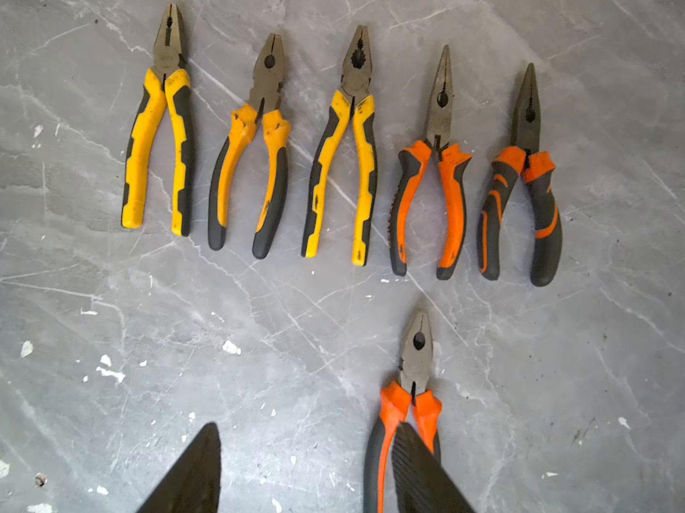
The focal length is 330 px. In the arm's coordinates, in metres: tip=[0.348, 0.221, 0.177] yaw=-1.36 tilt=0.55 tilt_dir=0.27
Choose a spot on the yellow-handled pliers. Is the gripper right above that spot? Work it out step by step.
Yellow-handled pliers: at (165, 79)
Spot straight below the gripper: (309, 341)
Offset right in the image ≈ -0.116 m
Offset up in the image ≈ 0.193 m
Image right, in the arm's axes = (cos(yaw), sin(yaw)) = (cos(-1.36), sin(-1.36)) = (0.209, -0.978)
Image up, in the arm's axes = (-sin(yaw), cos(yaw)) = (0.978, 0.209)
Move = offset right × image right + offset up × image up = -0.116 × (0.209, -0.978) + 0.193 × (0.978, 0.209) = (0.165, 0.154) m
Target = tip + move = (0.348, 0.221) + (0.165, 0.154) = (0.513, 0.375) m
Distance to move = √(0.165² + 0.154²) = 0.226 m
Lined up (within 0.02 m)? 0.226 ≥ 0.02, so no
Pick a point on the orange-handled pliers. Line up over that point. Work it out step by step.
Orange-handled pliers: at (406, 393)
Spot straight below the gripper: (309, 341)
Offset right in the image ≈ 0.072 m
Offset up in the image ≈ -0.032 m
Image right, in the arm's axes = (cos(yaw), sin(yaw)) = (cos(-1.36), sin(-1.36)) = (0.209, -0.978)
Image up, in the arm's axes = (-sin(yaw), cos(yaw)) = (0.978, 0.209)
Move = offset right × image right + offset up × image up = 0.072 × (0.209, -0.978) + (-0.032) × (0.978, 0.209) = (-0.016, -0.077) m
Target = tip + move = (0.348, 0.221) + (-0.016, -0.077) = (0.332, 0.144) m
Distance to move = √((-0.016)² + (-0.077)²) = 0.079 m
Lined up to begin with (within 0.02 m)? 0.079 ≥ 0.02, so no
